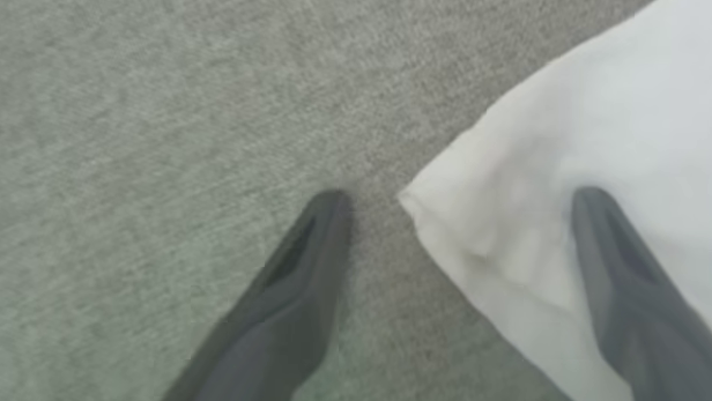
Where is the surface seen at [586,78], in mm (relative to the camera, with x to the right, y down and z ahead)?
(40, -22, 94)

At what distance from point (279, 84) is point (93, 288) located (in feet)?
0.164

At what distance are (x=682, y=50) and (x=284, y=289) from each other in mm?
78

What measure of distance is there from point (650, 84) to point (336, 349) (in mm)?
72

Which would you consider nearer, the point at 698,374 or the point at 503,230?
the point at 698,374

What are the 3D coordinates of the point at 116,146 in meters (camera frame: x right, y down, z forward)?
(-0.044, -0.010, 0.117)

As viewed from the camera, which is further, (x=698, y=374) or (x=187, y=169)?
(x=187, y=169)

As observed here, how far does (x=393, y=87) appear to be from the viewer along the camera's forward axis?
104 mm

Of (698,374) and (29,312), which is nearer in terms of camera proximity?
(698,374)

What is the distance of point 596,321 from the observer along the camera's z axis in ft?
0.267

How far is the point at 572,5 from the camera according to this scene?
0.317ft

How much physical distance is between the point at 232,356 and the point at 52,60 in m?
0.081

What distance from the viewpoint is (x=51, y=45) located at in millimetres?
125

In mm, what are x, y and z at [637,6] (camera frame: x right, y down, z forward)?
(51, -36, 93)

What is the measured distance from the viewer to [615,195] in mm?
90

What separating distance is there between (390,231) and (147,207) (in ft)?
0.149

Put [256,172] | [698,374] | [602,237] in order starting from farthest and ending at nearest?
[256,172]
[602,237]
[698,374]

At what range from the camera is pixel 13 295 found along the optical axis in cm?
11.9

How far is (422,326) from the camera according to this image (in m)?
0.099

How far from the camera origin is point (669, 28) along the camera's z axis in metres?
0.091

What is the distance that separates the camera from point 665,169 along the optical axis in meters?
0.088

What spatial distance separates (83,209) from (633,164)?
10.1 cm

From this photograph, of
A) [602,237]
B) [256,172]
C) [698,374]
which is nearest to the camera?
[698,374]
